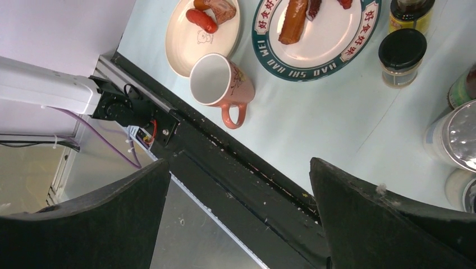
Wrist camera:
- The jar at pixel [402, 50] sideways from the fingers: how far?
- Right by 16.3 centimetres
- What direction, left or right, puts the gripper in line with the green label at pixel [458, 97]?
- Right
- Left or right: where is the green-rimmed plate at pixel [305, 61] relative to the jaws?
- Right
- how much further does the gripper need to advance to be level with the green-rimmed plate at pixel [305, 61]
- 26.0 centimetres
